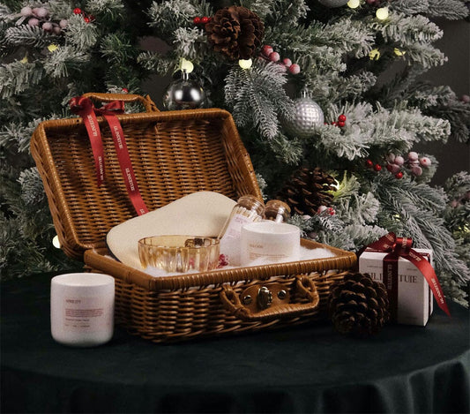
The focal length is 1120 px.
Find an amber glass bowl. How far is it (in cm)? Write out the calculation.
Pixel: (179, 252)
Edges: (138, 252), (218, 254)
Size in the image = sqrt((218 - 138)^2 + (254 - 252)^2) = 80 px
True size ≈ 10.2 cm
Depth = focal length * true size / size in the image = 1120 * 10.2 / 80 = 142.8 cm
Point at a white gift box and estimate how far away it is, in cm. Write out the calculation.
Pixel: (402, 287)
Edges: (369, 248), (428, 319)
Size in the image = sqrt((428 - 369)^2 + (319 - 248)^2) = 92 px
True size ≈ 11.8 cm
Depth = focal length * true size / size in the image = 1120 * 11.8 / 92 = 143.7 cm
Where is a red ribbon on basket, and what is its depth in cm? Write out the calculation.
Pixel: (118, 142)
Edges: (87, 98), (143, 214)
Size in the image = sqrt((143 - 87)^2 + (214 - 98)^2) = 129 px
True size ≈ 19.2 cm
Depth = focal length * true size / size in the image = 1120 * 19.2 / 129 = 166.7 cm
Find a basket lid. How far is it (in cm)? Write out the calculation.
Pixel: (154, 167)
Edges: (45, 188), (242, 146)
Size in the image = sqrt((242 - 45)^2 + (188 - 146)^2) = 201 px
True size ≈ 31.1 cm
Depth = focal length * true size / size in the image = 1120 * 31.1 / 201 = 173.3 cm
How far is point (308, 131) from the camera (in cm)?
192.8
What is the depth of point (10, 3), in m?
2.010
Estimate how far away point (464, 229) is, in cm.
226.7
